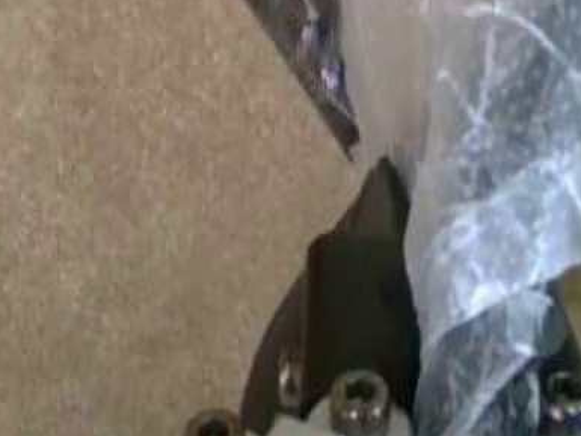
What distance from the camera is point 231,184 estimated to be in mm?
511

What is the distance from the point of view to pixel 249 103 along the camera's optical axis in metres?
0.54

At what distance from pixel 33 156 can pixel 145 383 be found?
13.0cm

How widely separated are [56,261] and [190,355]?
91mm

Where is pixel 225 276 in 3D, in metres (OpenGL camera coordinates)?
(-0.041, -0.029, -0.488)

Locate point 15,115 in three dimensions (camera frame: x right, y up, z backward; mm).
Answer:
(-173, 49, -483)

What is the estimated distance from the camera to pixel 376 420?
3.66 inches

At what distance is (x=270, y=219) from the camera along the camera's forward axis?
511 millimetres

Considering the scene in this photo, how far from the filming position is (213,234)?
1.624ft

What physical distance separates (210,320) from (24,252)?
0.12 m

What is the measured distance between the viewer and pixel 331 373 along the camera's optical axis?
0.10 metres

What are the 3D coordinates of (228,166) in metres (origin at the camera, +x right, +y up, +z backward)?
(-0.041, 0.027, -0.515)

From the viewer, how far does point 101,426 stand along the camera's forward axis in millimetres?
434

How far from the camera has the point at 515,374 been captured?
97mm

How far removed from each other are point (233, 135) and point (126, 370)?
147mm

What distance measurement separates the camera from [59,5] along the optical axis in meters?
0.52
